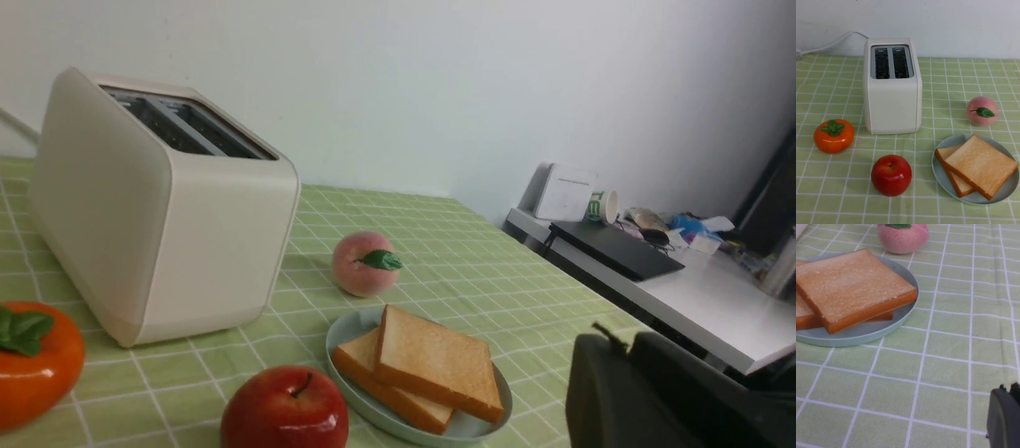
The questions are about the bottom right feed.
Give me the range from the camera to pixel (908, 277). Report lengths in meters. Somewhere near 0.38 m.
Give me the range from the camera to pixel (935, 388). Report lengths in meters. Somewhere near 0.27 m.
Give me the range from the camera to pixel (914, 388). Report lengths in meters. Somewhere near 0.27 m.
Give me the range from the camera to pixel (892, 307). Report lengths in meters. Somewhere near 0.32 m.
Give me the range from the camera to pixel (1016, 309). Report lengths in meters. Somewhere near 0.36 m.
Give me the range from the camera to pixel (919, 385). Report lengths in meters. Somewhere near 0.27 m.
